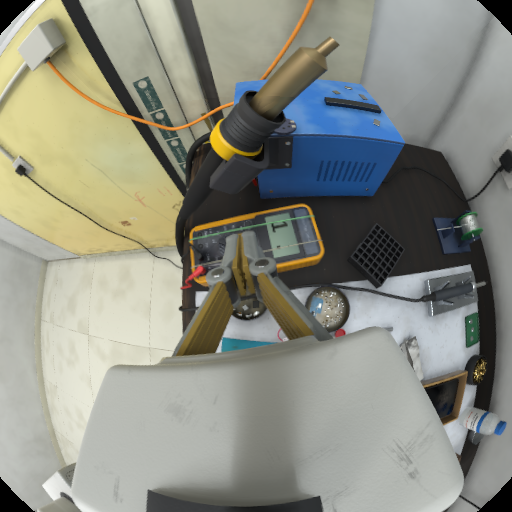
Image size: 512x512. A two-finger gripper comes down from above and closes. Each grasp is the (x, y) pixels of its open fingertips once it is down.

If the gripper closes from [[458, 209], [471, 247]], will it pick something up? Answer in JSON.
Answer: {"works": true}

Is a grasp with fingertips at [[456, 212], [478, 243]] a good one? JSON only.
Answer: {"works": true}

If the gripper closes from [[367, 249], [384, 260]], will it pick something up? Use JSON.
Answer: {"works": false, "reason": "too_narrow"}

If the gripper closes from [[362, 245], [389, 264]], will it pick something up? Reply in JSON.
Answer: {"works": false, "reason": "too_narrow"}

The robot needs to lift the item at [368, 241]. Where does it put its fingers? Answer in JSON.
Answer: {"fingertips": [[356, 237], [394, 273]]}

